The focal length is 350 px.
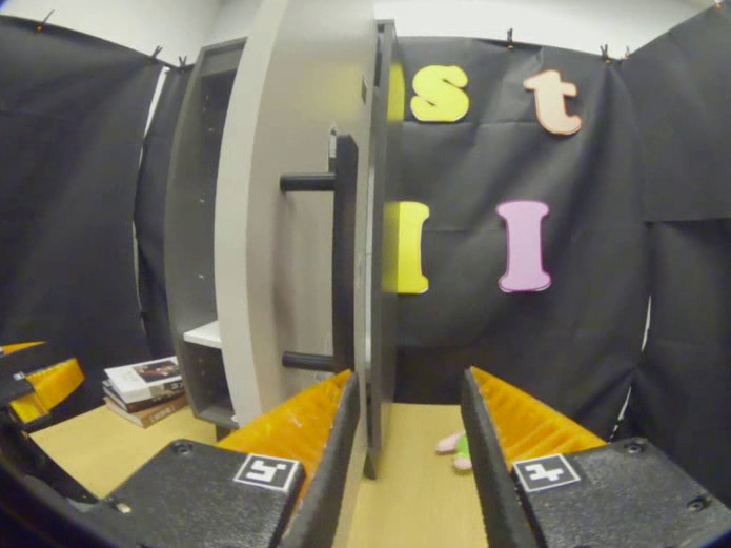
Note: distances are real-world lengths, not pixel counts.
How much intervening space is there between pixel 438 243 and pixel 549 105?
0.643 meters

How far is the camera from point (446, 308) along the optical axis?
39.80 inches

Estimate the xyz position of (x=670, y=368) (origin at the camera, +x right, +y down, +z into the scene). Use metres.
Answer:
(0.933, 0.379, 0.699)

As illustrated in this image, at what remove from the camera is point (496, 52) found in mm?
858

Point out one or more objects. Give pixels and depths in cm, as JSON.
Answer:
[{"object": "door", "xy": [289, 205], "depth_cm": 15.4}, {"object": "cabinet", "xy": [195, 226], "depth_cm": 58.2}]

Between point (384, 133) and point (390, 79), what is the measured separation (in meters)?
0.115

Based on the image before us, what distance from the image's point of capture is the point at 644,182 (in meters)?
0.784

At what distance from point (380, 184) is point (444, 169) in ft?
1.956

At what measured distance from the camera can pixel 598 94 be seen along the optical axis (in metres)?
0.774

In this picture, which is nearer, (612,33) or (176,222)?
(176,222)

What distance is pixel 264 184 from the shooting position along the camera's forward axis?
123 millimetres

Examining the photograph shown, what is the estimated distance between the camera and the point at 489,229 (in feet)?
3.133

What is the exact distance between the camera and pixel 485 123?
3.007 feet

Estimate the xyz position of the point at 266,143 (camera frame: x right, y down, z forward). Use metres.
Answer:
(-0.040, -0.056, 0.118)

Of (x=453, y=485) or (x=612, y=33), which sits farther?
(x=612, y=33)

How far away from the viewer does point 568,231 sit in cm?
88.7

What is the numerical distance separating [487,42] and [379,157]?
910mm

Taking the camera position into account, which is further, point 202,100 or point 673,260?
point 673,260
